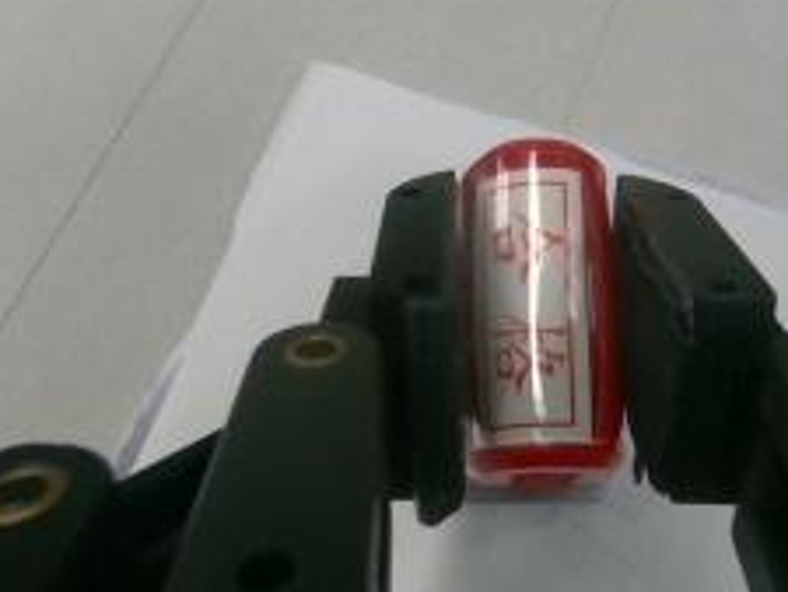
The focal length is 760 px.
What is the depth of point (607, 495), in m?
0.144
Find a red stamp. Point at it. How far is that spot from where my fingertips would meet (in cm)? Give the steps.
Where the fingertips would meet: pixel (517, 279), depth ≈ 10.8 cm
Red stamp: pixel (541, 320), depth ≈ 10.3 cm
Ahead = object depth - fingertip depth = 10.3 - 10.8 = -0.5 cm
Right of the fingertips ≈ 0.3 cm
Down from the fingertips ≈ 0.6 cm
Total distance = √(ahead² + right² + down²) = √((-0.5)² + 0.3² + 0.6²) = 0.8 cm
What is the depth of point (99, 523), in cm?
6.0
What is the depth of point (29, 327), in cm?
15.4
